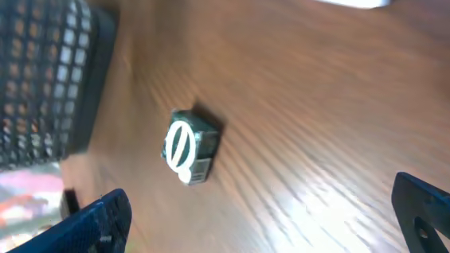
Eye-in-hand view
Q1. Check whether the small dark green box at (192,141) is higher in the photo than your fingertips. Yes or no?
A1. yes

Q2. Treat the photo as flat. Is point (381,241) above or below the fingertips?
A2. below

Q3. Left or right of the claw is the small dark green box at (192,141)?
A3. left

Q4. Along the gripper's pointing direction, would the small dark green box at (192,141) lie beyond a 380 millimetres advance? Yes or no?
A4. no

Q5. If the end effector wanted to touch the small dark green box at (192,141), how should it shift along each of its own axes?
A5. left: 64 millimetres, down: 72 millimetres and forward: 159 millimetres

